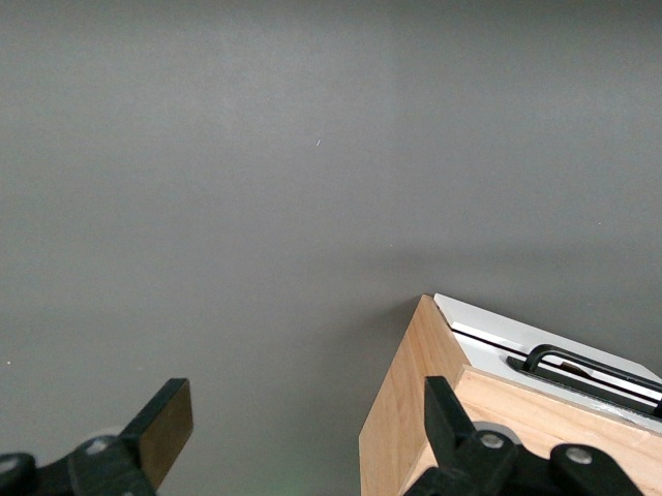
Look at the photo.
If I drew a straight line from the surface at 64,408 to the surface at 208,222, how long would it be?
(A) 7 inches (B) 11 inches (C) 16 inches
=> (C)
I'm checking: the surface at 416,106 further than 40 inches from the camera?
(A) Yes (B) No
=> (B)
Estimate how far from the lens the surface at 149,30 is.
(A) 20 inches (B) 30 inches (C) 13 inches
=> (A)
Depth estimate for the surface at 64,408, please.
(A) 25 inches (B) 12 inches
=> (A)
